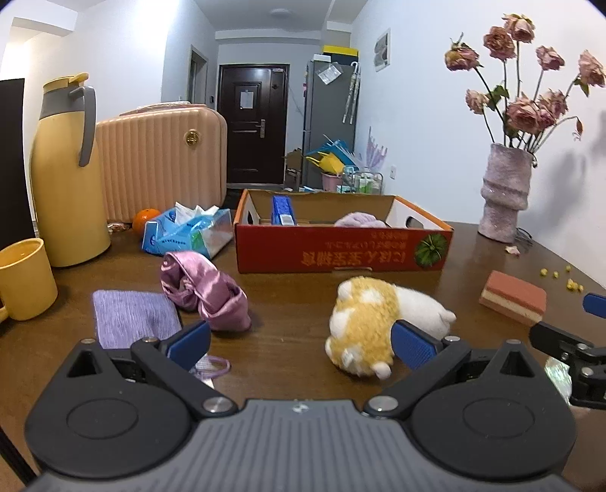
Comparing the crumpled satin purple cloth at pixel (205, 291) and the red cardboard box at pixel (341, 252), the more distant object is the red cardboard box.
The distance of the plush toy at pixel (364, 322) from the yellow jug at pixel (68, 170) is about 449 millimetres.
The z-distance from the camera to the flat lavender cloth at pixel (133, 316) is 218 millimetres.
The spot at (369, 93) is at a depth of 2342 millimetres.
